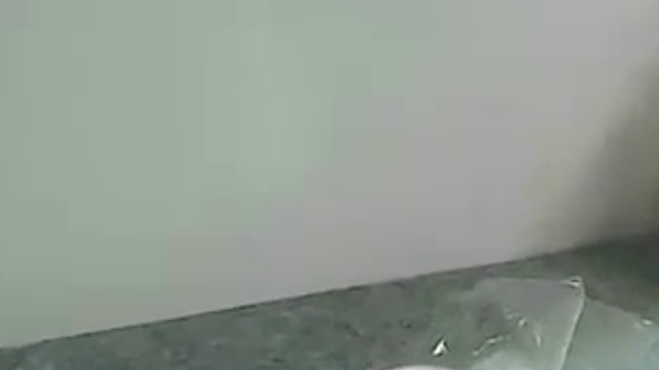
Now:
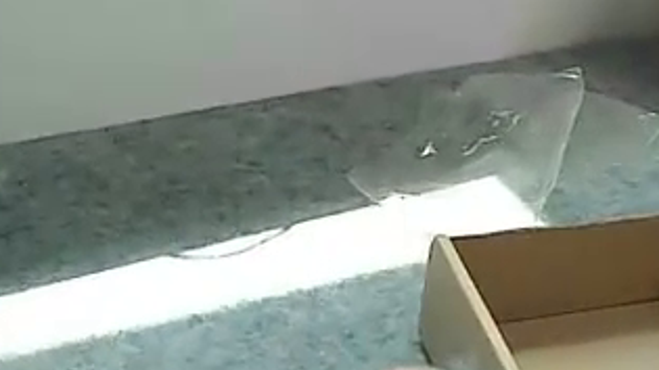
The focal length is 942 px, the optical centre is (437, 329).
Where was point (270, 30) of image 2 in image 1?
[300, 239]
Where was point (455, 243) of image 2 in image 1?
out of view
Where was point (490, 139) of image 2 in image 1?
[498, 339]
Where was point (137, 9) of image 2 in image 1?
[182, 222]
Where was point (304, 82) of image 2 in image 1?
[328, 283]
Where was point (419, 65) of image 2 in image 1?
[433, 267]
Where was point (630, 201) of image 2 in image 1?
out of view
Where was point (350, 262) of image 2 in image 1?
out of view
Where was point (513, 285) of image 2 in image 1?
out of view
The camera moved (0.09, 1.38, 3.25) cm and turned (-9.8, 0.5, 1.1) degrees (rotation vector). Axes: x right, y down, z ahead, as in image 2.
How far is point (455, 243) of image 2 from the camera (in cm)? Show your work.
In image 1: out of view, so can't triangulate
Depth by eye ≈ 35.8 cm
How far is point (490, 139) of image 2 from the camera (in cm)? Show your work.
In image 1: (498, 339)
Lens distortion: small
Corrected for the turn = (498, 339) rotated by (9.8, -0.5, -1.1) degrees = (489, 175)
Disparity in y = 175 - 139 = 36 px
Pixels from centre = 175 - 329 = -154 px
Depth = (focal length · move down - pixels from centre · move ahead) / disparity = (942 · 1.38 - (-154) · 3.25) / 36 = (1299.96 - (-500.5)) / 36 = 1800.46 / 36 = 50.0 cm
